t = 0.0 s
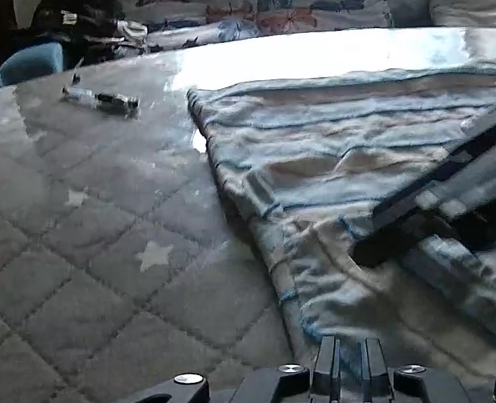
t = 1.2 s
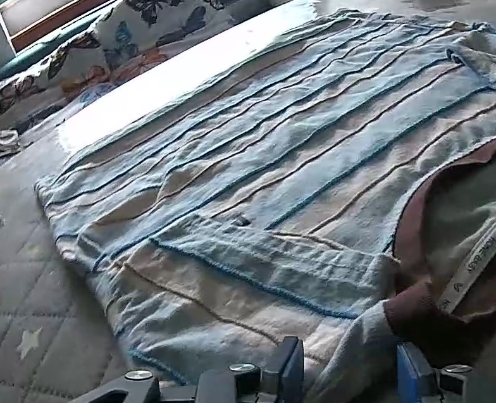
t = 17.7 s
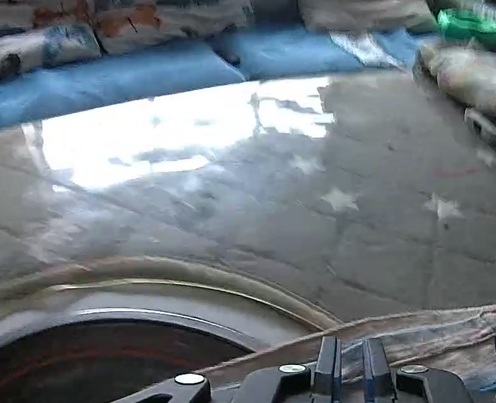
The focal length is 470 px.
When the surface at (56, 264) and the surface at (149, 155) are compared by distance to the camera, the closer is the surface at (56, 264).
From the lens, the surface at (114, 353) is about 18.2 centimetres away.
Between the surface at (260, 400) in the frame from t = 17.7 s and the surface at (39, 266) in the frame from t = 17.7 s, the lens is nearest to the surface at (260, 400) in the frame from t = 17.7 s.
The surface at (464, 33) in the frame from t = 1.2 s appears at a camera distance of 38.8 centimetres.
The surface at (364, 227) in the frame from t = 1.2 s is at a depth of 22.8 centimetres.
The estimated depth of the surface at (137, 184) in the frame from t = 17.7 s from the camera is 27.8 centimetres.
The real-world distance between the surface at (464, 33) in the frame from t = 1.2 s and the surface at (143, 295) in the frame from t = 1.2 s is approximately 36.0 centimetres.
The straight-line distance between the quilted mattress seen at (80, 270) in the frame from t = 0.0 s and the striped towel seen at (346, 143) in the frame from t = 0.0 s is 21.5 centimetres.
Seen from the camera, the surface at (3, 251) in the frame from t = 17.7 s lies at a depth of 22.8 centimetres.
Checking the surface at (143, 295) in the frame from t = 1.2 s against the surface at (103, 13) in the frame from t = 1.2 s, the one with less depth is the surface at (143, 295) in the frame from t = 1.2 s.
